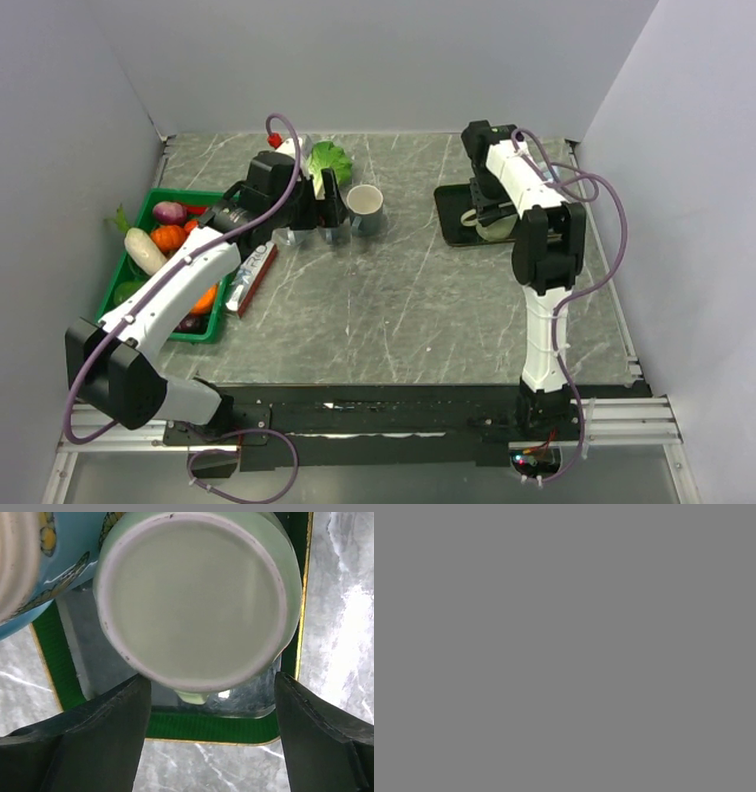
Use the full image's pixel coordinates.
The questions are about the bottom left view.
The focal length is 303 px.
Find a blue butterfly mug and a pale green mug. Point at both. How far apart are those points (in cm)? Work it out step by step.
Blue butterfly mug: pixel (17, 529), depth ≈ 8.0 cm
Pale green mug: pixel (195, 591), depth ≈ 10.4 cm
Gap in the image plane ≈ 4.7 cm
Depth gap = 10.4 − 8.0 = 2.4 cm
Total distance = √(gap in the image plane² + depth gap²) = √(4.7² + 2.4²) = 5.3 cm
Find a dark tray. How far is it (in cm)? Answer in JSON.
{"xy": [203, 725], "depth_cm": 24.5}
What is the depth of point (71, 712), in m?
0.094
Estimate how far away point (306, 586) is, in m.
0.195
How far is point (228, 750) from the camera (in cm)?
27.0
